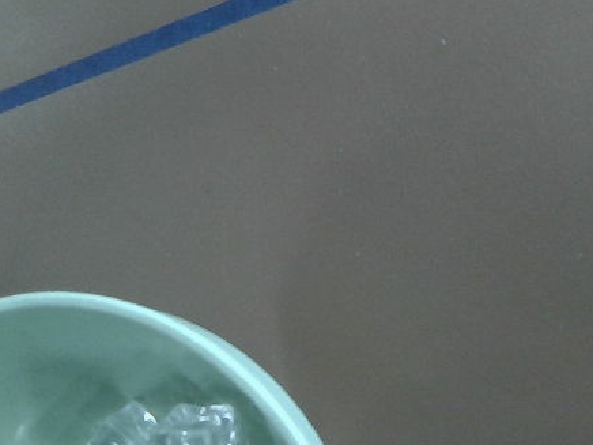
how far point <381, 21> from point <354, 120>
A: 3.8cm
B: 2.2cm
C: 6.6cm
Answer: A
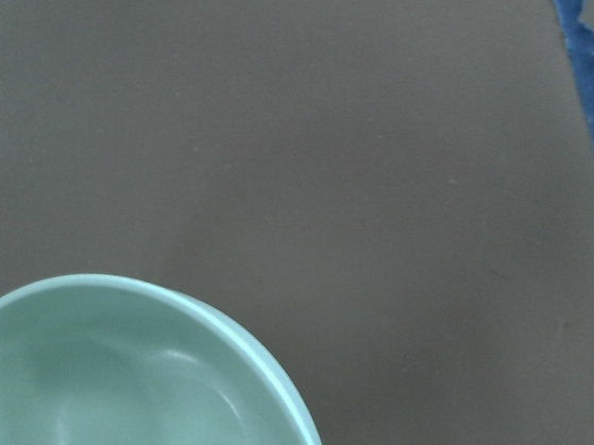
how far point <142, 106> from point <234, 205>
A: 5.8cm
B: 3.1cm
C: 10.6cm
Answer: A
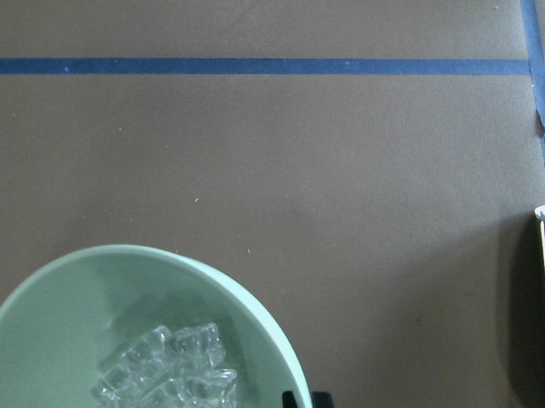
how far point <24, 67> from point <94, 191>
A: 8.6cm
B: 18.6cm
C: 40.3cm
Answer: A
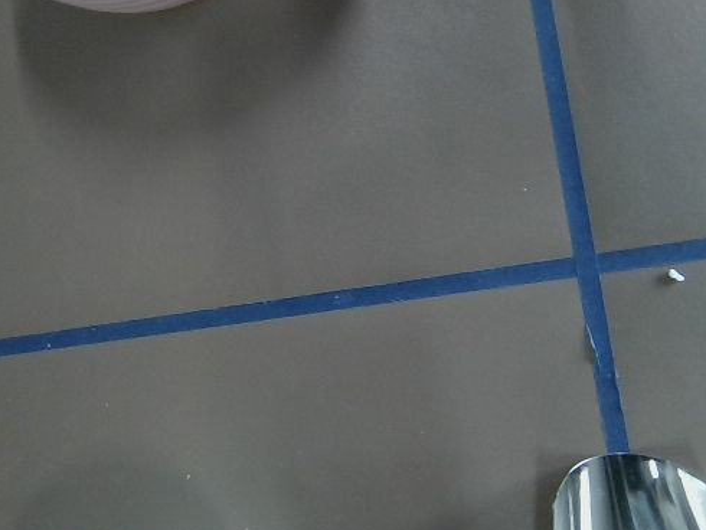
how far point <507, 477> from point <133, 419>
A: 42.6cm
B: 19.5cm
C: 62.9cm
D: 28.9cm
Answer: B
